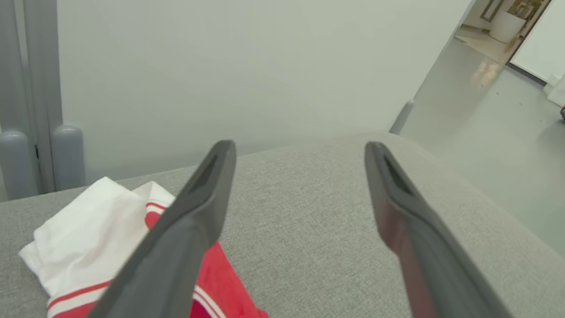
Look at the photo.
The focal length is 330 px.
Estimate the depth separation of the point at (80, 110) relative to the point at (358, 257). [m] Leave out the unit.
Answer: 0.192
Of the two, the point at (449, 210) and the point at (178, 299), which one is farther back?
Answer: point at (449, 210)
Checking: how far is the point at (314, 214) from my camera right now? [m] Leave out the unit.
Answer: 0.330
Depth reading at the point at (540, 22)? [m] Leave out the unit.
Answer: 3.078
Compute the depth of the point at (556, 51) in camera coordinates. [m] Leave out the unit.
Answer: 2.981
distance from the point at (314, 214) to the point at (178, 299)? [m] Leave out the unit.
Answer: 0.269
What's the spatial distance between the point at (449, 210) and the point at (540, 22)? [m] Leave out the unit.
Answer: 3.886
